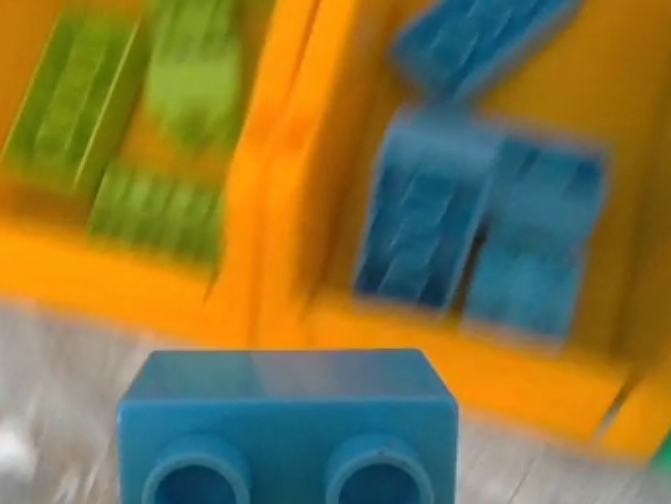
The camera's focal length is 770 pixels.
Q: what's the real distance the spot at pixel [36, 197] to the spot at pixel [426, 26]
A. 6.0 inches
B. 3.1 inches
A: A
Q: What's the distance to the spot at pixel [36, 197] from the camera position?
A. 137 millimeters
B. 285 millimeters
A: B
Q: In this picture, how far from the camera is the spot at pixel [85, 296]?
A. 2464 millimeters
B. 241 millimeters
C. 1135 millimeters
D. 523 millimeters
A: B
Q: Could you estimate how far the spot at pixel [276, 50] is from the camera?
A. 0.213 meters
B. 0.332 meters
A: A
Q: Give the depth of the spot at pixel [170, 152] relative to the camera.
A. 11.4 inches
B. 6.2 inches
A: A
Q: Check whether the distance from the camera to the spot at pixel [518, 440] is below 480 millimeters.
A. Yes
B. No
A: A
